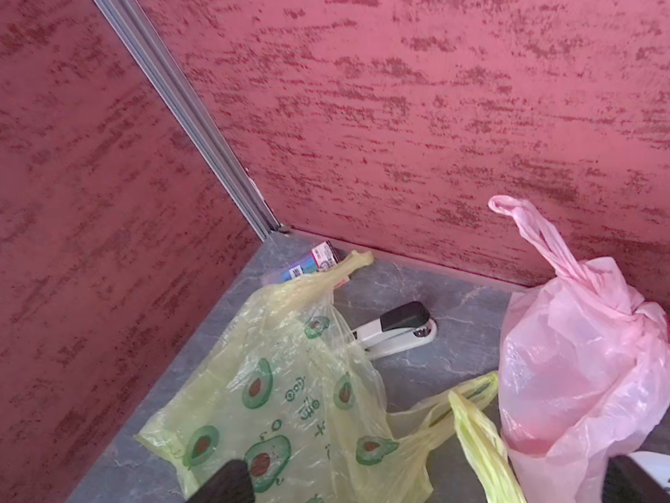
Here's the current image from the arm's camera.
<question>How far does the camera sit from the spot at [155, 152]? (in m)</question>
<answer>0.691 metres</answer>
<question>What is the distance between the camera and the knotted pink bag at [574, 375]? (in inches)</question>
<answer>13.4 inches</answer>
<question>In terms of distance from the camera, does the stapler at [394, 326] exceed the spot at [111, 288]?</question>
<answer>no</answer>
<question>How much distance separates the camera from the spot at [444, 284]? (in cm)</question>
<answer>61.5 centimetres</answer>
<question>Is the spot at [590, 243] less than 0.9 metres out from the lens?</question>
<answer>yes</answer>
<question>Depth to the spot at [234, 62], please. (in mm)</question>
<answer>575 millimetres</answer>
